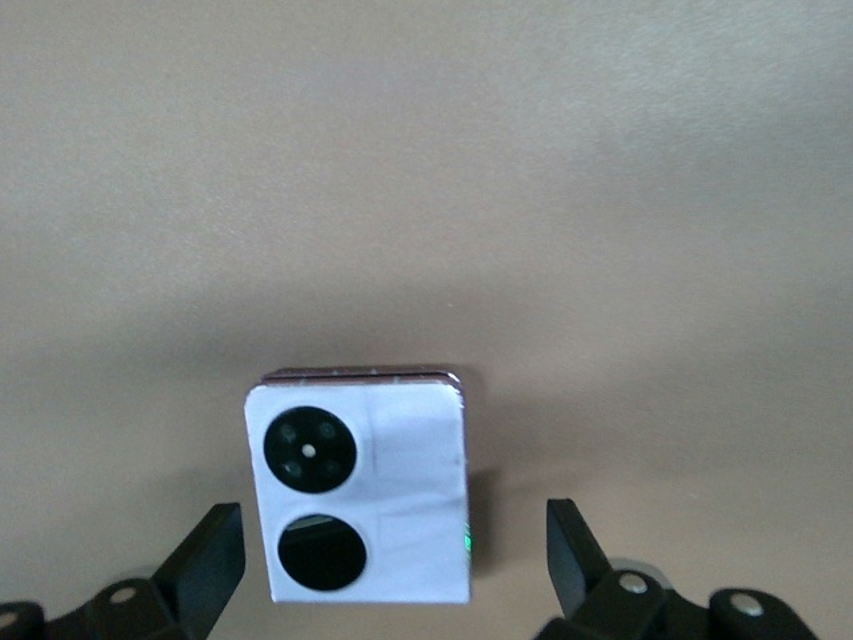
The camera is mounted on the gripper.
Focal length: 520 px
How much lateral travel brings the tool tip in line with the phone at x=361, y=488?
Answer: 1.1 cm to the left
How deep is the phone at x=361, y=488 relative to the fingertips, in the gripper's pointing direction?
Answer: 0.5 cm
